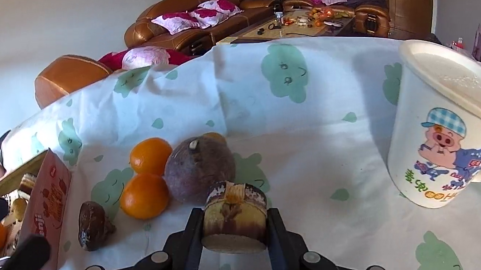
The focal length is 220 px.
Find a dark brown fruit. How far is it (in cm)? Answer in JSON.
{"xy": [201, 161], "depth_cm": 13.9}
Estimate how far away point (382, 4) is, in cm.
202.0
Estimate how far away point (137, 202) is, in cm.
15.1
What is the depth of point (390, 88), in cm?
17.0
